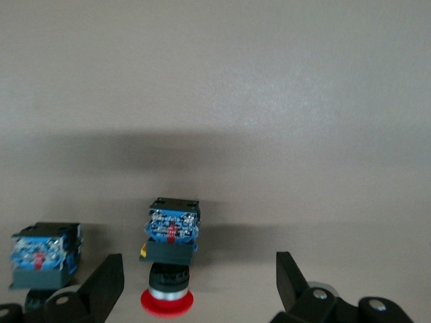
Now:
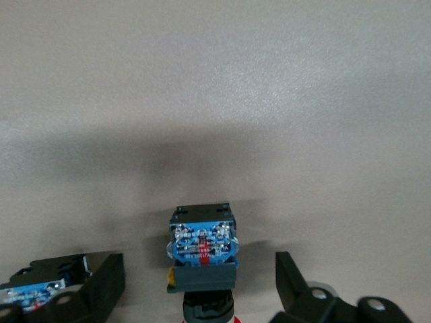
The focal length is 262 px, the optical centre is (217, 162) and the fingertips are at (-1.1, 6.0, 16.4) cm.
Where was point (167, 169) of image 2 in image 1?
[155, 167]
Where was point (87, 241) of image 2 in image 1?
[83, 213]
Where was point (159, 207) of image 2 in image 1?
[144, 195]
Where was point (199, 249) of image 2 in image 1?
[168, 231]
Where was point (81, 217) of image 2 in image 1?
[81, 193]
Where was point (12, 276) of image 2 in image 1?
[22, 230]
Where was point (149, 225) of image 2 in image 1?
[134, 207]
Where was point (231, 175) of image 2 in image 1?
[204, 180]
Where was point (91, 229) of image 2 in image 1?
[87, 204]
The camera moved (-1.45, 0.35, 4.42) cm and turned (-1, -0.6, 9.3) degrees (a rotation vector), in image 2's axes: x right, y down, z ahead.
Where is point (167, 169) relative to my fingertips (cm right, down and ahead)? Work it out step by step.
In image 1: (155, 167)
Lens distortion: small
Corrected for the turn = (155, 167) rotated by (1, 0.6, -9.3) degrees = (159, 172)
Disparity in x = 159 - 167 = -8 px, too small to triangulate
Estimated depth: about 15.5 cm
Right of the camera = (x - centre x) * depth / focal length = (167 - 217) * 15.5 / 262 = -3.0 cm
Down from the camera = (y - centre y) * depth / focal length = (169 - 162) * 15.5 / 262 = 0.4 cm
Offset = (right, down, depth) - fingertips = (-3.0, 0.4, 15.5) - (-1.1, 6.0, 16.4) = (-1.9, -5.6, -0.9) cm
If I closed now, would that point be between the fingertips? no
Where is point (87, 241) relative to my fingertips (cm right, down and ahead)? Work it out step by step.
In image 1: (83, 213)
Lens distortion: small
Corrected for the turn = (83, 213) rotated by (1, 0.6, -9.3) degrees = (96, 229)
Disparity in y = 229 - 241 = -12 px
Pixels from centre = 229 - 162 = 67 px
Depth = (focal length * move down - pixels from centre * move ahead) / disparity = (262 * 0.35 - 67 * 4.42) / (-12) = (91.7 - 296.14) / (-12) = -204.44 / (-12) = 17.0 cm
Right of the camera = (x - centre x) * depth / focal length = (87 - 217) * 17.0 / 262 = -8.4 cm
Down from the camera = (y - centre y) * depth / focal length = (241 - 162) * 17.0 / 262 = 5.1 cm
Offset = (right, down, depth) - fingertips = (-8.4, 5.1, 17.0) - (-1.1, 6.0, 16.4) = (-7.3, -0.9, 0.6) cm
If I closed now, would that point be between the fingertips? no
